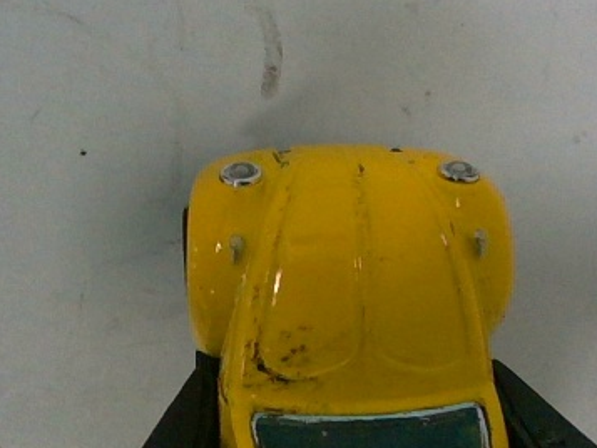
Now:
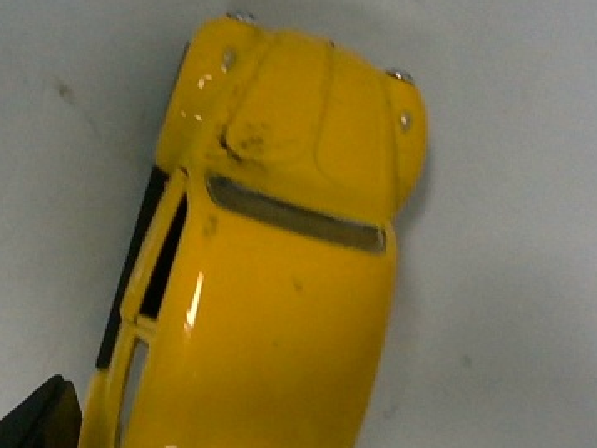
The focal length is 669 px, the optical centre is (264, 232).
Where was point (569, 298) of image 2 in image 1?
out of view
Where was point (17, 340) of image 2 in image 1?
out of view
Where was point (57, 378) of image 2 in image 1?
on the gripper
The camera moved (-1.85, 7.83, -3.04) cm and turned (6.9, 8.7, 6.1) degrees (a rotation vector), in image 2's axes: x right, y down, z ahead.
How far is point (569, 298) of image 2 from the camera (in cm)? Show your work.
Same point in image 1: out of view, so can't triangulate
Depth by eye: about 15.4 cm
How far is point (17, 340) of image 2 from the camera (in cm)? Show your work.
Same point in image 1: out of view, so can't triangulate
Depth by eye: about 11.9 cm
